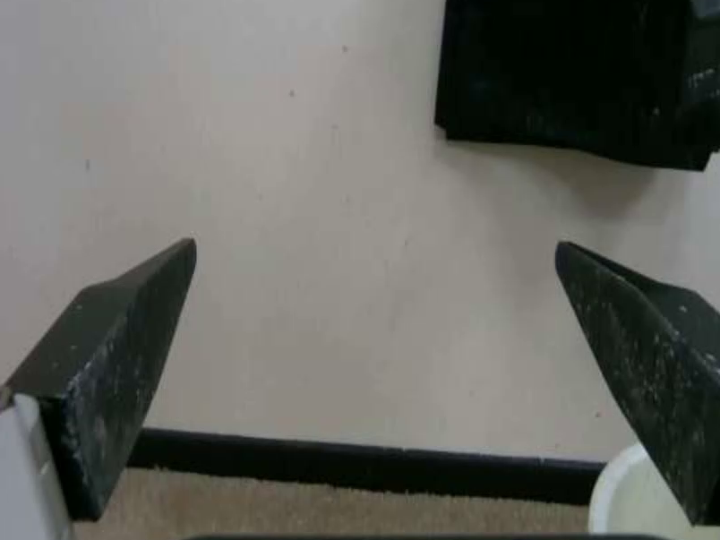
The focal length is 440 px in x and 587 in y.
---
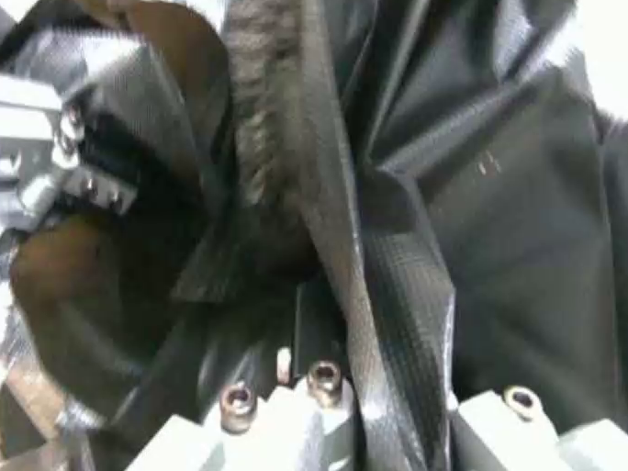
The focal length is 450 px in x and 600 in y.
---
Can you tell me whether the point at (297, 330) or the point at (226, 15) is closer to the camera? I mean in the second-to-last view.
The point at (226, 15).
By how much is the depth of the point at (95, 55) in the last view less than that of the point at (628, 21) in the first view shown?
28.9 cm.
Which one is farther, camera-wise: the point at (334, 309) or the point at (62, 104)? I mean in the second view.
The point at (62, 104).
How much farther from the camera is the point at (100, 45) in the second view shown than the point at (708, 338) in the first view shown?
5.5 cm.
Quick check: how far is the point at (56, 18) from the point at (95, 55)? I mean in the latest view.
~2.2 cm.
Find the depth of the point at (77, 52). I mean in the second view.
~14.4 cm.
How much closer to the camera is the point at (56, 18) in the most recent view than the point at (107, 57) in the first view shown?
34.4 cm.
